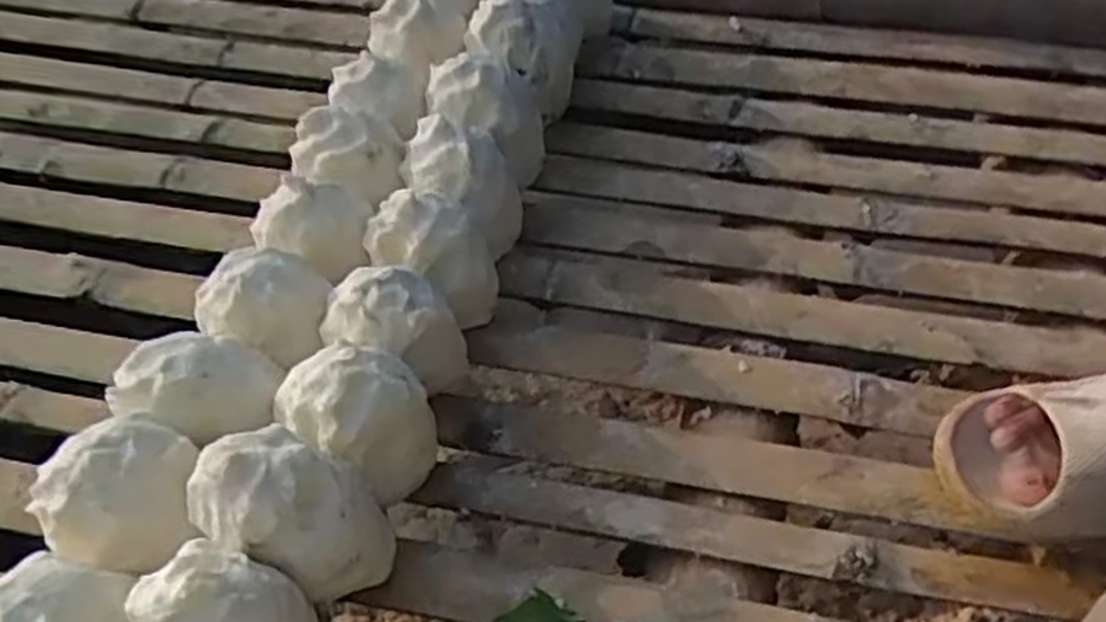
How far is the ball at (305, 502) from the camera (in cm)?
50.6
